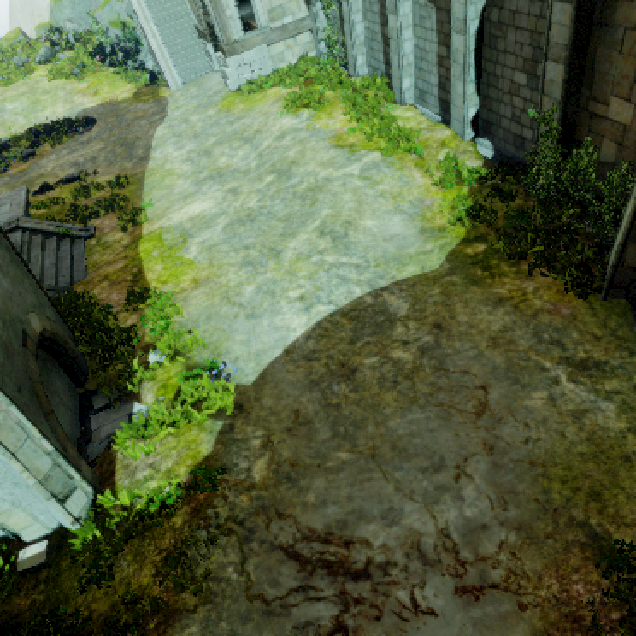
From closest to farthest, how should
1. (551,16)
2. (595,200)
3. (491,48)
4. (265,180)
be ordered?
1. (551,16)
2. (595,200)
3. (491,48)
4. (265,180)

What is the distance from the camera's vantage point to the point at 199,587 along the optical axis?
7.69 metres

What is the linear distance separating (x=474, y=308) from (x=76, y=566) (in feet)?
27.6

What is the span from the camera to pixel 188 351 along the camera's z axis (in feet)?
38.3

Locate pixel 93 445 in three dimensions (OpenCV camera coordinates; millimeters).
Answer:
(-4404, 2481, 10623)

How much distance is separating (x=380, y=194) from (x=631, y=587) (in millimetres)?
10509

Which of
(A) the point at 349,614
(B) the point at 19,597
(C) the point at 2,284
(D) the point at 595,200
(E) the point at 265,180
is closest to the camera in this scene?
(A) the point at 349,614

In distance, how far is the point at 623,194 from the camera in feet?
38.0

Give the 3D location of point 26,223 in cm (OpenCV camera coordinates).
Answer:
(-889, -291, 1638)

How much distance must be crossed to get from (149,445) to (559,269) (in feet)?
28.6

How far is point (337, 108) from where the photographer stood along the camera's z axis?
1928cm

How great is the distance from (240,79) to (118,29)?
56.0ft

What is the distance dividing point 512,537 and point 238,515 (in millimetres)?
4030

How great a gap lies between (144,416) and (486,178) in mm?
10392

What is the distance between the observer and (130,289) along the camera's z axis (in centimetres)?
1331

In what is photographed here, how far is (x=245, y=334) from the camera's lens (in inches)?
464

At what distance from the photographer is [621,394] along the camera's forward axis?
917 cm

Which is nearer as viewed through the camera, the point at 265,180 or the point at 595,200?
the point at 595,200

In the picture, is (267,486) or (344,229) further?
(344,229)

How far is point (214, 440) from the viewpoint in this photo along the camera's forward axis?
9.64 meters

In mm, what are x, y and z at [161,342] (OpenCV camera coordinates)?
(-3481, 539, 12064)

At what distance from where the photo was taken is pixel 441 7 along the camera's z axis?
15486mm

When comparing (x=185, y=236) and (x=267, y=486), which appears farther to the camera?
(x=185, y=236)
